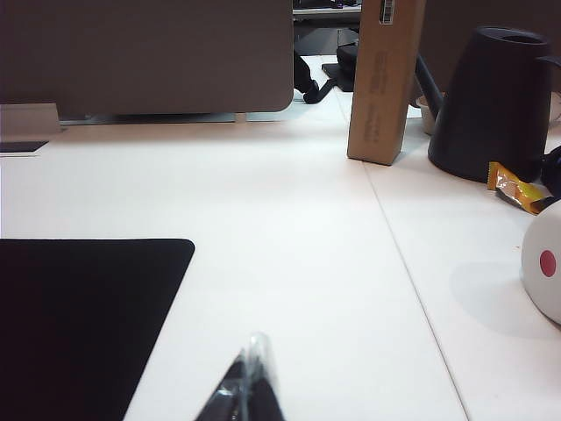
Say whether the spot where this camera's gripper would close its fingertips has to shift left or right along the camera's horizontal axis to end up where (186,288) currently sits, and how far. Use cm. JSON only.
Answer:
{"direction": "left", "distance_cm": 7.7}

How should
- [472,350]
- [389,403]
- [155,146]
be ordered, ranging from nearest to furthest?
1. [389,403]
2. [472,350]
3. [155,146]

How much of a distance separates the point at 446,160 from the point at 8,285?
510mm

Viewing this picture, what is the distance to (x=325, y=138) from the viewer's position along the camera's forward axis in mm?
667

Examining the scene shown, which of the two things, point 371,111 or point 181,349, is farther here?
point 371,111

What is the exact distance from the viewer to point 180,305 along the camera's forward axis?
32.7cm

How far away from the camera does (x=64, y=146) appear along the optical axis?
656 mm

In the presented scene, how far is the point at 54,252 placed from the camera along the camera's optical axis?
39.0cm

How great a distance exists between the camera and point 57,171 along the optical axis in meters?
0.567

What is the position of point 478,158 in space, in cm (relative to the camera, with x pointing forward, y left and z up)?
(50.1, -24.1, 6.4)

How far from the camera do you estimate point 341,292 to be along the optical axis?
1.104 ft

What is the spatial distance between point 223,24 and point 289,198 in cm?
35.5

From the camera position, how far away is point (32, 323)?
12.17 inches

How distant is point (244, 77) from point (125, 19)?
211mm

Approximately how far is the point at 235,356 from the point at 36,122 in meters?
0.638

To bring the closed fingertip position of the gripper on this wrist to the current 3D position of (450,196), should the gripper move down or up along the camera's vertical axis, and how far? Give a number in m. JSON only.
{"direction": "up", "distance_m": 0.053}

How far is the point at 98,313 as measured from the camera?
317 mm

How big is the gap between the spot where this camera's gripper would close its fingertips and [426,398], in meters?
0.199

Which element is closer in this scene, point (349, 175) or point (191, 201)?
point (191, 201)

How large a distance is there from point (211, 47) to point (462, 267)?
53.4cm

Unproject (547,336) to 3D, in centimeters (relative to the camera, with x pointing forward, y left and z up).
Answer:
(29.1, -19.1, -9.3)

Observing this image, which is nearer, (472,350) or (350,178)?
(472,350)

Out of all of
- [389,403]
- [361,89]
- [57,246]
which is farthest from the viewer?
[361,89]

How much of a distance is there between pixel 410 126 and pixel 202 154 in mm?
367

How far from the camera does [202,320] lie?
0.311 metres

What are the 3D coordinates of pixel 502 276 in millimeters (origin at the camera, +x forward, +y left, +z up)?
(349, -189, -59)

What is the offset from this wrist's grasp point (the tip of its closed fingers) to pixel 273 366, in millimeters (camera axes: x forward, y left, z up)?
(177, 0, -70)
